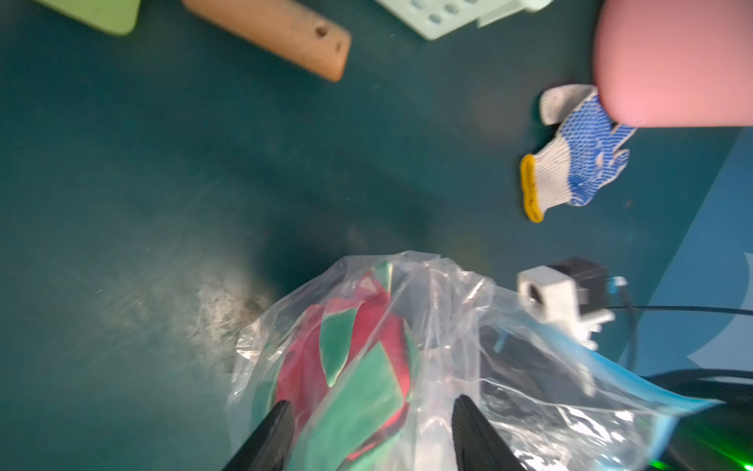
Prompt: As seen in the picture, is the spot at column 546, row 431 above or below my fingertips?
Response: Below.

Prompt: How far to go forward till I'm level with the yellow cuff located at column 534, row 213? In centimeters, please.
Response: 21

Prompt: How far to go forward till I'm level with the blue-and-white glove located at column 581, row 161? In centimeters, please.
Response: 21

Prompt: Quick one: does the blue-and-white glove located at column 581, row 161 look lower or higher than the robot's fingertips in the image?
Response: Higher.

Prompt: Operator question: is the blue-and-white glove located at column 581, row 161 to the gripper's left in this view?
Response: No.

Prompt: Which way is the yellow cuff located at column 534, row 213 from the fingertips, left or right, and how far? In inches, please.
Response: right by 7

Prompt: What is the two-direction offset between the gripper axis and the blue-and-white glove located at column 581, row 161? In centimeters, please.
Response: right by 21 / up by 4

